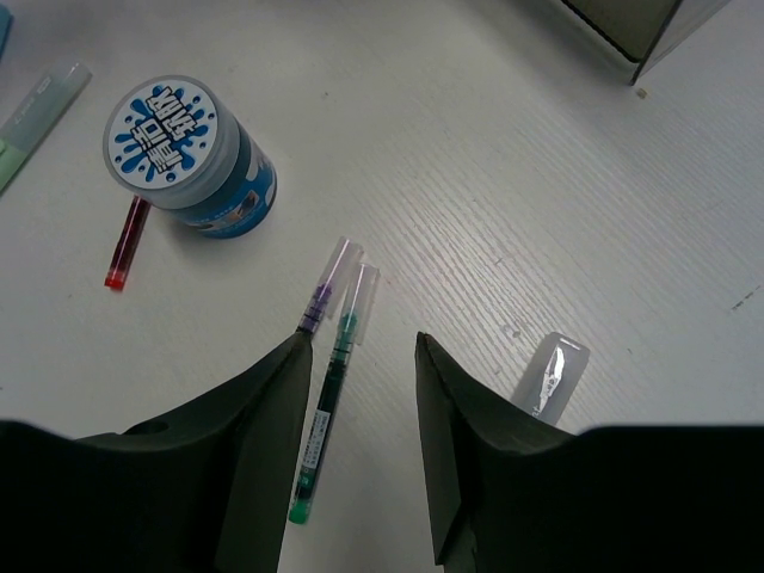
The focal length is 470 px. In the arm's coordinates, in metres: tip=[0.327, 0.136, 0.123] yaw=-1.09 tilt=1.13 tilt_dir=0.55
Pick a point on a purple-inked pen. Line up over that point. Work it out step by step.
Purple-inked pen: at (332, 283)
Going straight down, the gripper lands at: (397, 370)
Error right in the image ≈ -0.037 m
Error up in the image ≈ 0.048 m
Image right, in the arm's axes = (cos(yaw), sin(yaw)) = (cos(-1.09), sin(-1.09)) = (0.462, -0.887)
Image up, in the arm's axes = (-sin(yaw), cos(yaw)) = (0.887, 0.462)
Move = error right × image right + error up × image up = -0.037 × (0.462, -0.887) + 0.048 × (0.887, 0.462) = (0.025, 0.055) m
Target = tip + move = (0.327, 0.136) + (0.025, 0.055) = (0.352, 0.191) m
Length of the move = √(0.025² + 0.055²) = 0.060 m
Lined up to begin with (within 0.02 m)? 0.060 ≥ 0.02, so no
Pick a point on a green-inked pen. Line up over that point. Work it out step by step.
Green-inked pen: at (359, 299)
Going straight down, the gripper lands at: (397, 370)
Error right in the image ≈ -0.021 m
Error up in the image ≈ 0.039 m
Image right, in the arm's axes = (cos(yaw), sin(yaw)) = (cos(-1.09), sin(-1.09)) = (0.462, -0.887)
Image up, in the arm's axes = (-sin(yaw), cos(yaw)) = (0.887, 0.462)
Move = error right × image right + error up × image up = -0.021 × (0.462, -0.887) + 0.039 × (0.887, 0.462) = (0.025, 0.037) m
Target = tip + move = (0.327, 0.136) + (0.025, 0.037) = (0.352, 0.173) m
Length of the move = √(0.025² + 0.037²) = 0.045 m
Lined up to begin with (within 0.02 m)? 0.045 ≥ 0.02, so no
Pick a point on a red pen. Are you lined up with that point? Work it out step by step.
Red pen: at (125, 239)
Going straight down, the gripper lands at: (397, 370)
Error right in the image ≈ -0.169 m
Error up in the image ≈ 0.079 m
Image right, in the arm's axes = (cos(yaw), sin(yaw)) = (cos(-1.09), sin(-1.09)) = (0.462, -0.887)
Image up, in the arm's axes = (-sin(yaw), cos(yaw)) = (0.887, 0.462)
Move = error right × image right + error up × image up = -0.169 × (0.462, -0.887) + 0.079 × (0.887, 0.462) = (-0.008, 0.186) m
Target = tip + move = (0.327, 0.136) + (-0.008, 0.186) = (0.319, 0.322) m
Length of the move = √((-0.008)² + 0.186²) = 0.186 m
Lined up (within 0.02 m)? 0.186 ≥ 0.02, so no
